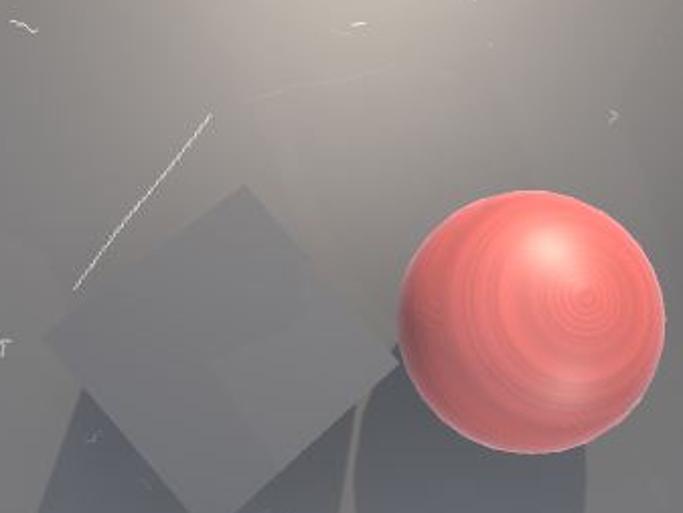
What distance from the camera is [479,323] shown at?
130 mm

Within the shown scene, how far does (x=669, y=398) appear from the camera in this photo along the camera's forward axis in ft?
0.61

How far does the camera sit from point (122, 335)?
0.13 m

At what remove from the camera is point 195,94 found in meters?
0.19

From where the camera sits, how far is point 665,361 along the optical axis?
187 mm

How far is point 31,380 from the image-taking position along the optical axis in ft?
0.54

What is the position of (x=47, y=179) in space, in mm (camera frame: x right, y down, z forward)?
(-70, -18, 176)

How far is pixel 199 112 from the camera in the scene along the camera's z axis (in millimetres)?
185

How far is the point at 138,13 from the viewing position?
190 mm

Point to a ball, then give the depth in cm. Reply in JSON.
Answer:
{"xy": [529, 321], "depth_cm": 12.7}

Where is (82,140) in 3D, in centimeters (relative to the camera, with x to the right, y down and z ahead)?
(-6.3, -2.8, 17.9)
